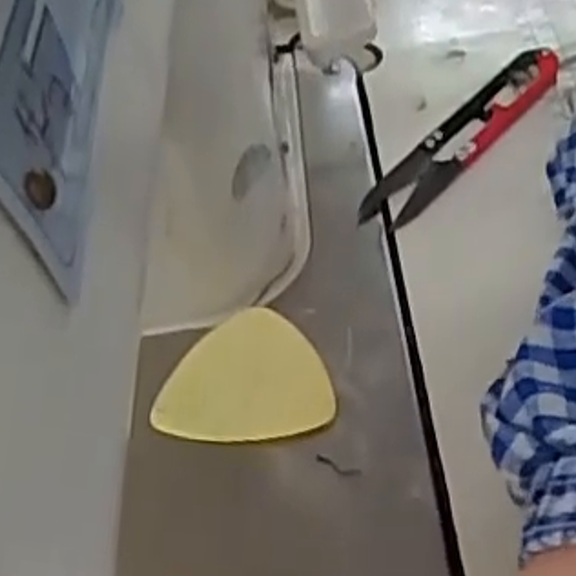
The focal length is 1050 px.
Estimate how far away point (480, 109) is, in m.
0.39
